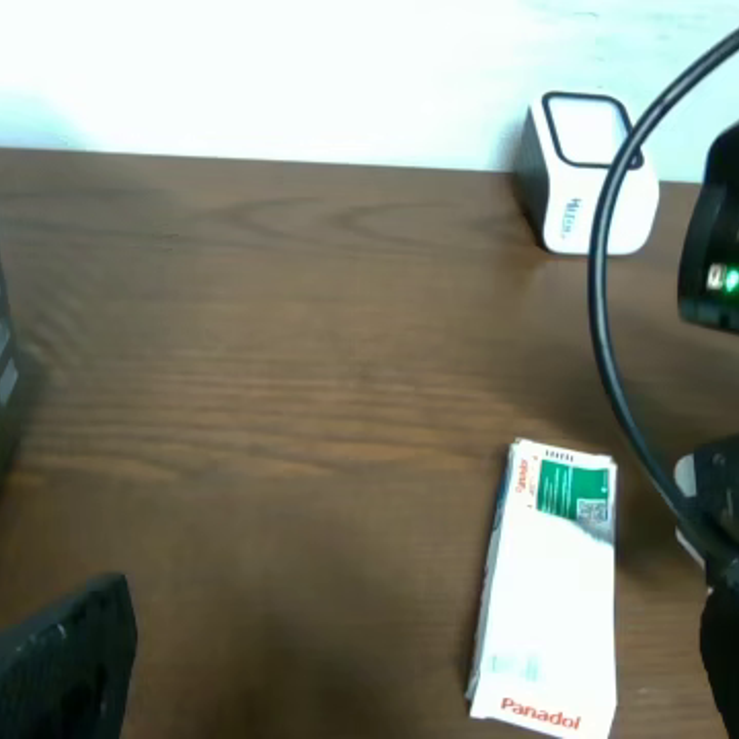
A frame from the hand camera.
end effector to the white Panadol box at column 545, row 653 axial:
0.11 m
lateral gap to the white Panadol box at column 545, row 653:
right: 0.05 m
